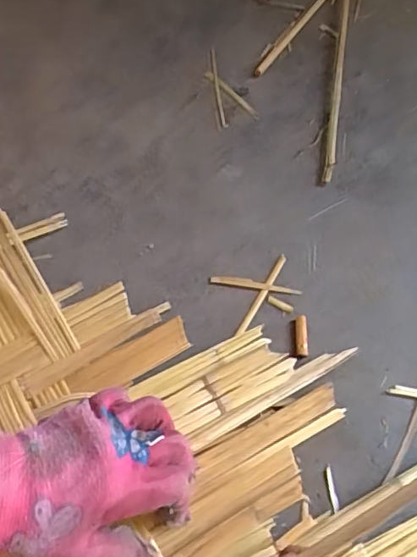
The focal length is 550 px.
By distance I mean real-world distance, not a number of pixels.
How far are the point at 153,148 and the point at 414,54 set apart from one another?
30.0 cm

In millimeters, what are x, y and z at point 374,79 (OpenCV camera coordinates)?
(169, -203, 582)

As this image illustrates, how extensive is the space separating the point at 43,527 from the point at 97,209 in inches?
10.96

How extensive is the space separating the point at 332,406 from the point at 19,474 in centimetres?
23.0

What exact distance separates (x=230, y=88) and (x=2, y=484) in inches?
16.88

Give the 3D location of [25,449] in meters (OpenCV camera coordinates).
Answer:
(-0.102, 0.095, 0.297)

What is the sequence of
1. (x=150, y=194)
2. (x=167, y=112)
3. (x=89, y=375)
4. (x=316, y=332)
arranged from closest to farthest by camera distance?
(x=89, y=375) → (x=316, y=332) → (x=150, y=194) → (x=167, y=112)

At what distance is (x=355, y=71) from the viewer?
1.906 feet

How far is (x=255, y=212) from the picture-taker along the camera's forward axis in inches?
19.40

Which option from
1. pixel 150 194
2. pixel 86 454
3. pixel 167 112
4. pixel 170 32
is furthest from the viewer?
pixel 170 32

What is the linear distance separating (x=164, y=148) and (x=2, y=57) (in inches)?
8.70

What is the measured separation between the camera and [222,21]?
60.1 cm

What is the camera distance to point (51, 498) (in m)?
0.280

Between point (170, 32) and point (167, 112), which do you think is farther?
point (170, 32)

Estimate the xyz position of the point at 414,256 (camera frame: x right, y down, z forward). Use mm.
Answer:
(175, -19, 482)

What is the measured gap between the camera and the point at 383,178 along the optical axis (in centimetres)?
52.4

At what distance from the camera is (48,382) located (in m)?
0.376

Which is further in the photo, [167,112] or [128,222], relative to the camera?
[167,112]

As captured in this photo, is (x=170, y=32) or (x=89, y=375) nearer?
(x=89, y=375)

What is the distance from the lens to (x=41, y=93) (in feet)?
1.794

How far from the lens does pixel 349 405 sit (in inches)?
16.20

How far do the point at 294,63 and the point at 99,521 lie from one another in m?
0.482

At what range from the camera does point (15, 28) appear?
2.010 ft
